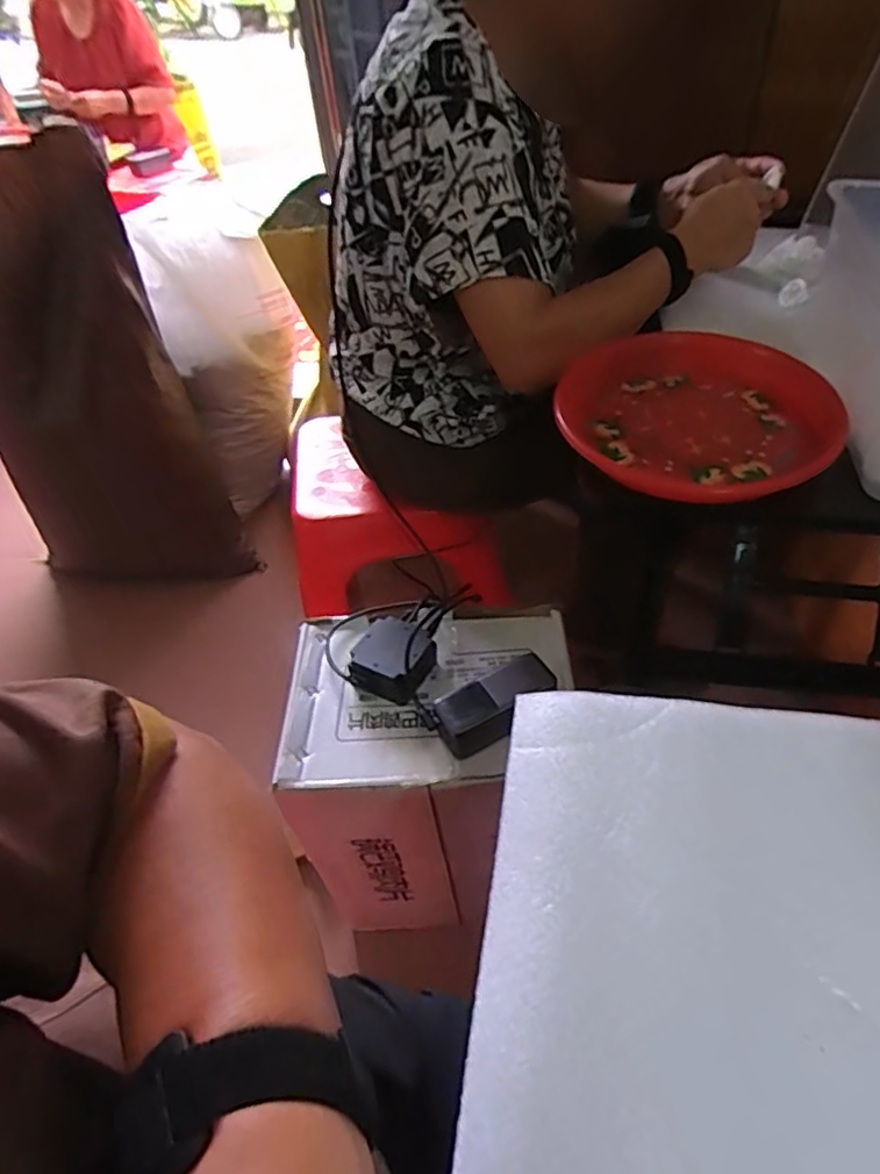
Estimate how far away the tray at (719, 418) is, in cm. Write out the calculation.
Edges: (554, 418), (849, 418)
Actual size ≈ 25.3 cm
Size in pixels = 849 − 554 = 295 px
Focal length ≈ 650 px
Depth = focal length × actual size / size in pixels = 650 × 25.3 / 295 = 55.7 cm
